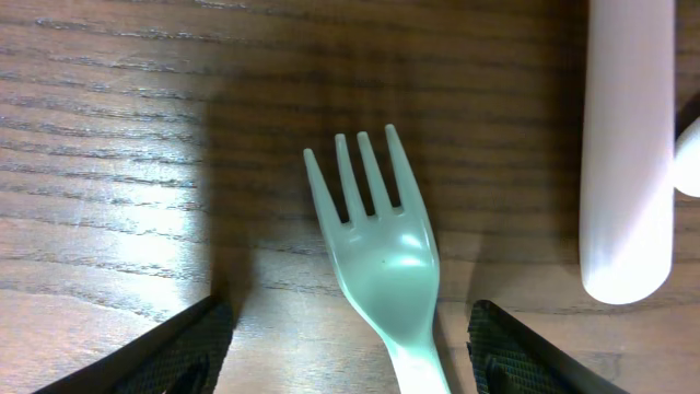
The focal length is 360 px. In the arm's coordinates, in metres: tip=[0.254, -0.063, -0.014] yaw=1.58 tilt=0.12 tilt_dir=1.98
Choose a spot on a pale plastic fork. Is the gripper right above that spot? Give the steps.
Pale plastic fork: at (380, 245)
Going straight down, the gripper lands at: (344, 314)
Error right in the picture ≈ 0.007 m
Error up in the picture ≈ 0.026 m
Picture right, in the arm's axes = (cos(yaw), sin(yaw)) = (cos(1.58), sin(1.58)) = (-0.009, 1.000)
Picture up, in the arm's axes = (-sin(yaw), cos(yaw)) = (-1.000, -0.009)
Move = error right × picture right + error up × picture up = 0.007 × (-0.009, 1.000) + 0.026 × (-1.000, -0.009) = (-0.026, 0.007) m
Target = tip + move = (0.254, -0.063) + (-0.026, 0.007) = (0.228, -0.056) m
Length of the move = √((-0.026)² + 0.007²) = 0.027 m
Lined up (within 0.02 m)? 0.027 ≥ 0.02, so no
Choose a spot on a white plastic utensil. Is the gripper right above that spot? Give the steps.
White plastic utensil: at (626, 235)
Going straight down, the gripper lands at: (344, 314)
Error right in the picture ≈ 0.068 m
Error up in the picture ≈ 0.026 m
Picture right, in the arm's axes = (cos(yaw), sin(yaw)) = (cos(1.58), sin(1.58)) = (-0.009, 1.000)
Picture up, in the arm's axes = (-sin(yaw), cos(yaw)) = (-1.000, -0.009)
Move = error right × picture right + error up × picture up = 0.068 × (-0.009, 1.000) + 0.026 × (-1.000, -0.009) = (-0.027, 0.068) m
Target = tip + move = (0.254, -0.063) + (-0.027, 0.068) = (0.227, 0.005) m
Length of the move = √((-0.027)² + 0.068²) = 0.073 m
Lined up (within 0.02 m)? 0.073 ≥ 0.02, so no
